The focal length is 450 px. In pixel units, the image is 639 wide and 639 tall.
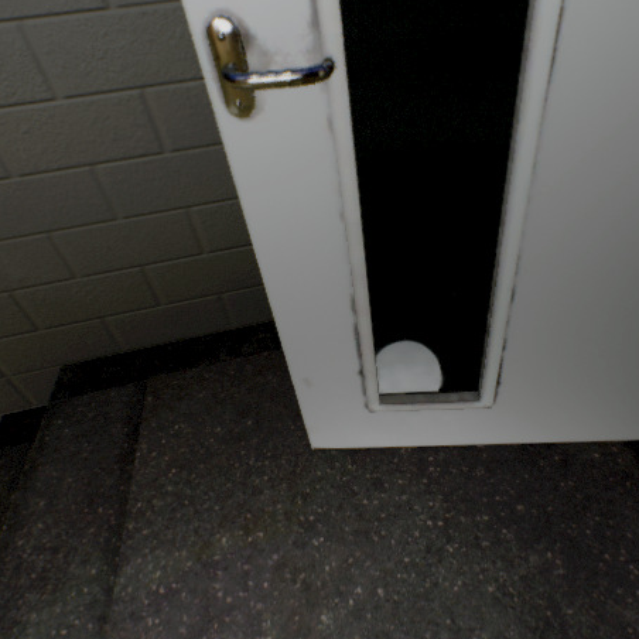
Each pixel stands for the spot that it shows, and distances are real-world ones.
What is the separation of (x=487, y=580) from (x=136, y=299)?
136 centimetres

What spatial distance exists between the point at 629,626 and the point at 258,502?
2.92 ft

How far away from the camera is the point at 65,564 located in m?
1.18

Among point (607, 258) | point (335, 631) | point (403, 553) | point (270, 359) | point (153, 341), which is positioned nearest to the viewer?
point (607, 258)

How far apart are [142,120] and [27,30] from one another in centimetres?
28

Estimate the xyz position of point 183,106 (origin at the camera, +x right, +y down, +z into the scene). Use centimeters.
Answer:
(-35, -57, 128)

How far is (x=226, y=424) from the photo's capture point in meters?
1.43

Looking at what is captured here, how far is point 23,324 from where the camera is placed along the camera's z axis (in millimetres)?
1633

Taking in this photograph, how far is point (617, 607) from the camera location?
88 cm

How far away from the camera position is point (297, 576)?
3.46 ft

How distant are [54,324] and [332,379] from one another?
108 centimetres

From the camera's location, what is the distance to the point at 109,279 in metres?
1.57

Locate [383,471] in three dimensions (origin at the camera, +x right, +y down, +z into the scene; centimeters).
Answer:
(18, 42, 122)

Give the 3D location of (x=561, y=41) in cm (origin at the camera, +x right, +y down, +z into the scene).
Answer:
(33, -38, 59)

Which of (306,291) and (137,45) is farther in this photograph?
(137,45)

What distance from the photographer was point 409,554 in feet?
3.41

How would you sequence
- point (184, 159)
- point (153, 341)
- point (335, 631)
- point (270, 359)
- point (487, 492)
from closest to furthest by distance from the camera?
point (335, 631) → point (487, 492) → point (184, 159) → point (270, 359) → point (153, 341)

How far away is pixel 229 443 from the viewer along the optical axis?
54.2 inches

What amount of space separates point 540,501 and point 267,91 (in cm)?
109

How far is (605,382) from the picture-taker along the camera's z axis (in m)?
1.01

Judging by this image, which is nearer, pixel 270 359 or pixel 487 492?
pixel 487 492

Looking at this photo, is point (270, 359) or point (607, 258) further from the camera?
point (270, 359)

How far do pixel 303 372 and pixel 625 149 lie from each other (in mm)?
774
